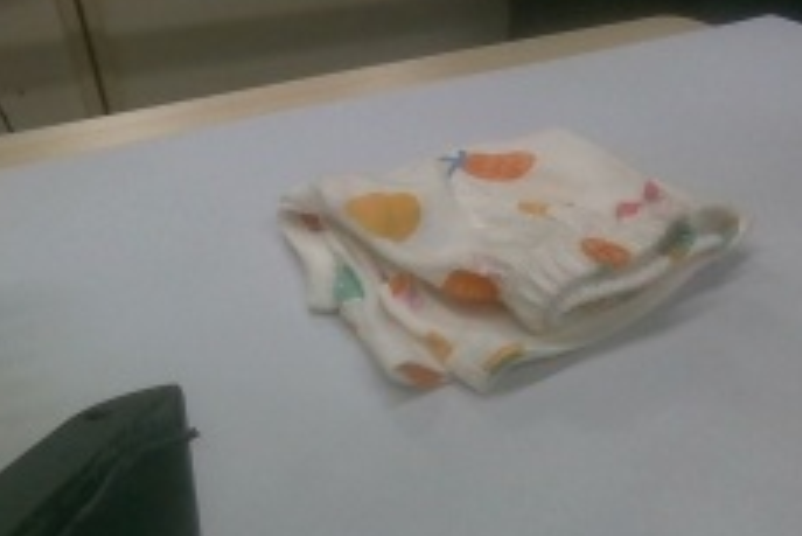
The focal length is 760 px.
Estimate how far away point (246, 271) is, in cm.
29.8
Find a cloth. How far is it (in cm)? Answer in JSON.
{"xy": [492, 253], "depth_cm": 26.0}
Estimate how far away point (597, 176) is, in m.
0.327
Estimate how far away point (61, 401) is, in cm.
23.7
